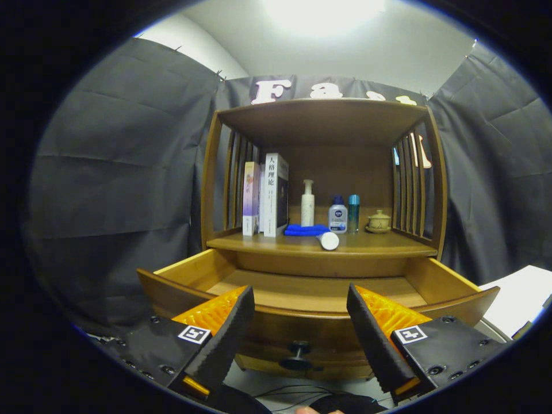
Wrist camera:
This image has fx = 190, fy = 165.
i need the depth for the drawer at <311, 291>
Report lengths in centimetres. about 38.8 cm
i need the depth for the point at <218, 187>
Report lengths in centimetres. about 95.5 cm
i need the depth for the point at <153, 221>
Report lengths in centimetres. about 77.6 cm
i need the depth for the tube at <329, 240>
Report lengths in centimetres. about 35.9 cm
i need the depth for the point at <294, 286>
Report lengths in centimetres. about 41.8 cm
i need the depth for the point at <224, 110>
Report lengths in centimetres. about 43.7 cm
